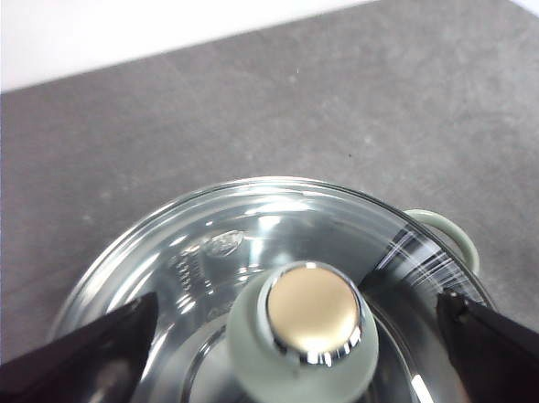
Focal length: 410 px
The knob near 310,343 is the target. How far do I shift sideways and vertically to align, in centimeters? Right: 0.5 cm, down: 3.5 cm.
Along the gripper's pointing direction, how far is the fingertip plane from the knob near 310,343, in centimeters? Approximately 2.7 cm.
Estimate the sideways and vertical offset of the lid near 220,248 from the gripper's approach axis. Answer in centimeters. Left: 5.3 cm, down: 4.5 cm.
